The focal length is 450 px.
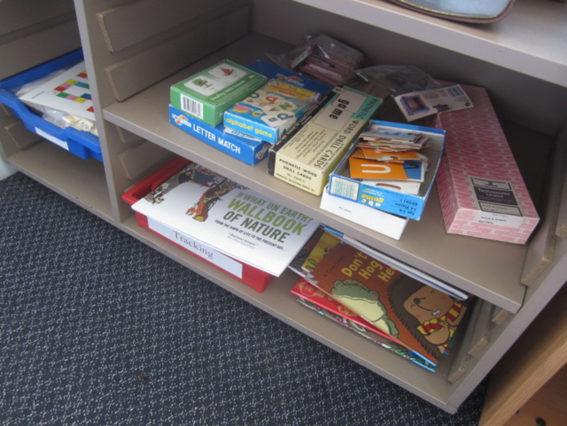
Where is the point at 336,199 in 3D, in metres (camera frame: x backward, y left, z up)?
(-0.62, -0.07, 0.02)

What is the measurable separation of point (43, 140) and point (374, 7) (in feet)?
2.91

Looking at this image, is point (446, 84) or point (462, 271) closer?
point (462, 271)

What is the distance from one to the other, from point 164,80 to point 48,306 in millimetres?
466

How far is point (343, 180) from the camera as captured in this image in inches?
23.5

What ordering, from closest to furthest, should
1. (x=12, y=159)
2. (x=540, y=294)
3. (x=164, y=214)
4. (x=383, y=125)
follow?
(x=540, y=294) < (x=383, y=125) < (x=164, y=214) < (x=12, y=159)

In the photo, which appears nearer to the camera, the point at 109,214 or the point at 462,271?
the point at 462,271

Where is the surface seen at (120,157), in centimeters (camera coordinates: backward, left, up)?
(-83, 30, 10)

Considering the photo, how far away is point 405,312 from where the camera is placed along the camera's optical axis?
2.52 ft

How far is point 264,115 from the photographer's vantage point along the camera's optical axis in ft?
2.27

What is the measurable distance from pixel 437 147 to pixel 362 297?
0.28 meters

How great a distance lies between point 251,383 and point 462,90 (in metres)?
0.64

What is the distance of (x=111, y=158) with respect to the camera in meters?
0.81

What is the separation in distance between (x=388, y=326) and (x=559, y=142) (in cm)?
44

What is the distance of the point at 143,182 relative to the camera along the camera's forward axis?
89cm

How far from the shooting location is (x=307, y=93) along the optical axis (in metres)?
0.76

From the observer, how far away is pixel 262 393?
0.76m

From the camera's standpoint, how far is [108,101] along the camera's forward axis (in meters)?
0.75

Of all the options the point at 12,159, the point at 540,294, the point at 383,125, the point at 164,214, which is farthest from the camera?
the point at 12,159

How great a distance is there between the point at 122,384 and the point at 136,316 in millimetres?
131

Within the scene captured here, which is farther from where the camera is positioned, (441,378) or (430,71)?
(430,71)

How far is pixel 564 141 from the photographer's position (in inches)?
30.0

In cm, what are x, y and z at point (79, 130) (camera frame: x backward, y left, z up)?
(-86, 39, 16)
